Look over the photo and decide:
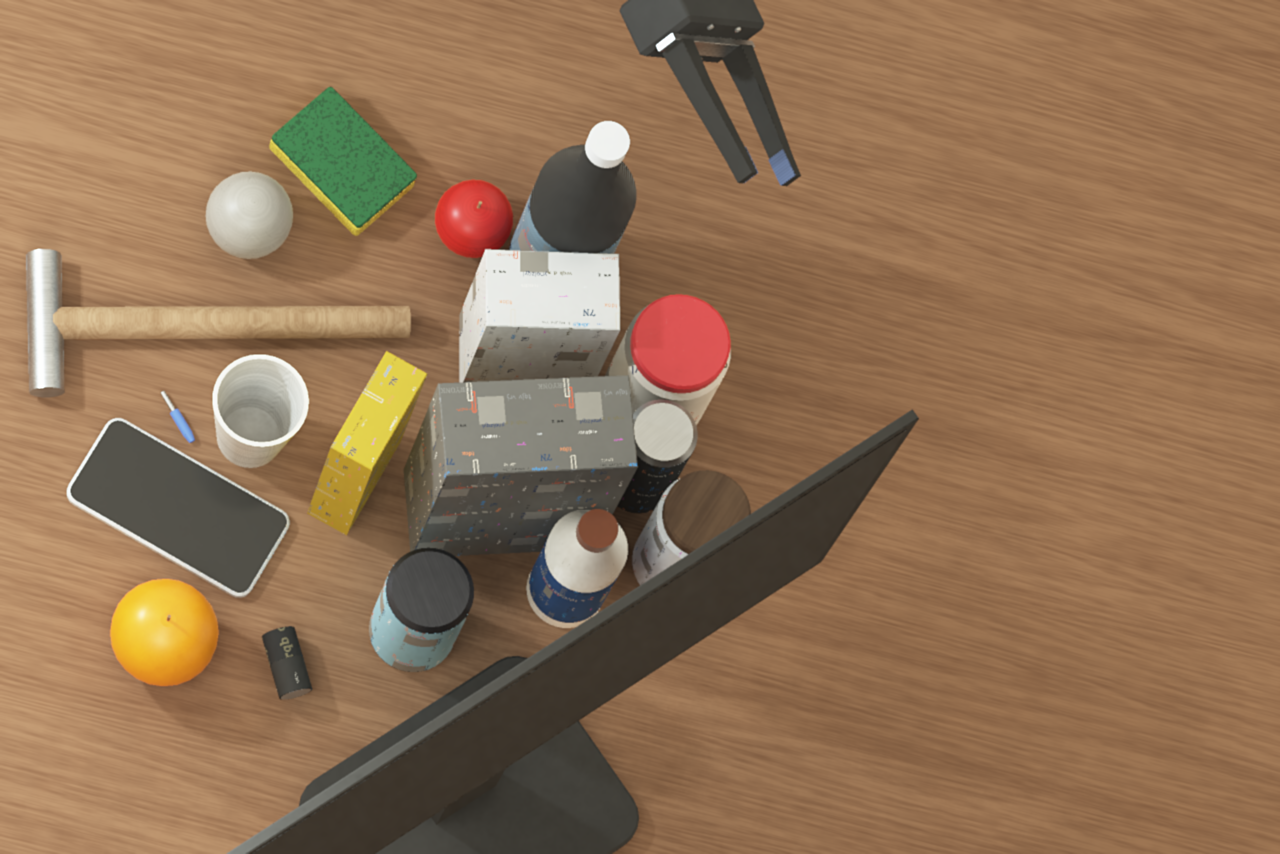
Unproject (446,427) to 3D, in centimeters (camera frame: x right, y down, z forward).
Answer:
(-14.1, 0.0, 422.4)

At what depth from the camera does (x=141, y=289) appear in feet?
14.615

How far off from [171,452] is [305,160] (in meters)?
0.254

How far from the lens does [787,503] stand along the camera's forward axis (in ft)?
12.944

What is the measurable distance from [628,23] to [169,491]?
1.713ft

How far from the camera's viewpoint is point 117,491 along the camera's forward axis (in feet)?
14.424

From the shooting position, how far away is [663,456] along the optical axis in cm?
433.8

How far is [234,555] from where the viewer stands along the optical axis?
4.396m

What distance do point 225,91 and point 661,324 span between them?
16.31 inches

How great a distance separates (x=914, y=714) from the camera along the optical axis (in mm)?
4451

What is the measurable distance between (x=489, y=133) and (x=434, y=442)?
0.362 metres

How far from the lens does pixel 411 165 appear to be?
451.8 cm

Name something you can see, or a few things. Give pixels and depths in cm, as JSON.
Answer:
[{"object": "jar", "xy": [674, 353], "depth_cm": 435.4}, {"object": "box", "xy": [516, 461], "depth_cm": 422.5}]

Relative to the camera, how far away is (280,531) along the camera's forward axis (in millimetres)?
4407

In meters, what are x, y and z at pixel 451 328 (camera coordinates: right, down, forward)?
(-0.146, -0.076, 4.484)
